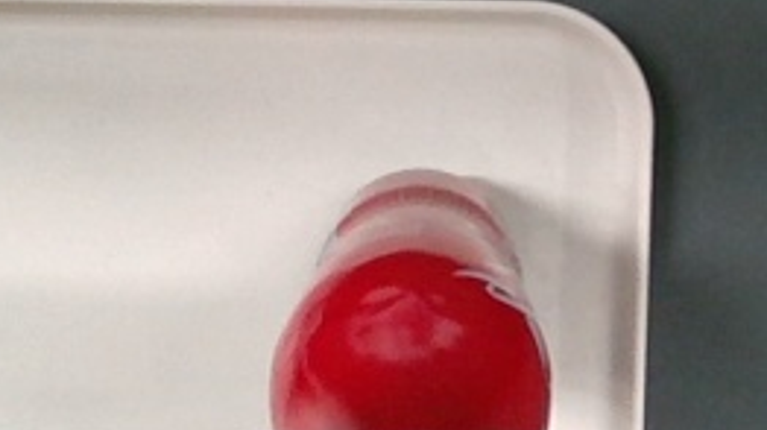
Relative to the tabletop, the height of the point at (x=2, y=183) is 0.0in.
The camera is 12.9in above the tabletop.
